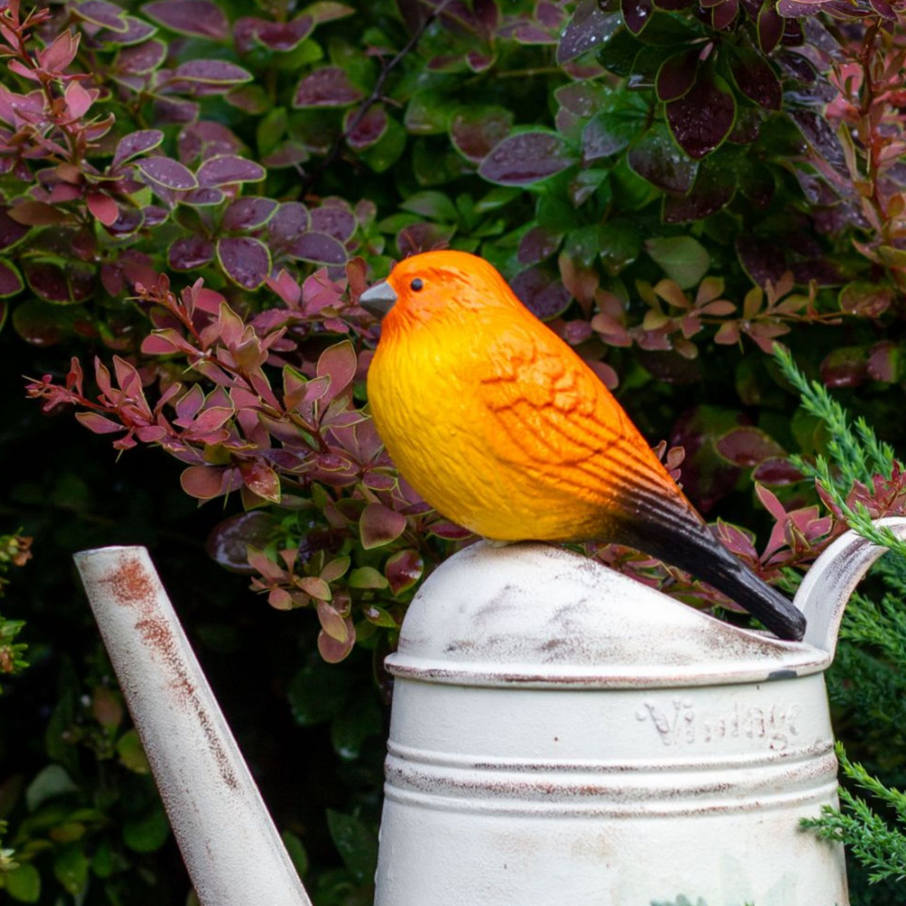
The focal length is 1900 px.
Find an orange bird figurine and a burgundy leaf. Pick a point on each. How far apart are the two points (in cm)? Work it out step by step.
Orange bird figurine: at (529, 428), depth ≈ 46.6 cm
Burgundy leaf: at (526, 159), depth ≈ 62.0 cm
Gap across the image ≈ 9.0 cm
Depth gap = 62.0 - 46.6 = 15.4 cm
Total distance = sqrt(gap across the image^2 + depth gap^2) = sqrt(9.0^2 + 15.4^2) = 17.8 cm
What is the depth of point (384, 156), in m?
0.68
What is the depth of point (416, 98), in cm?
67.6
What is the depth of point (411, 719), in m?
0.47
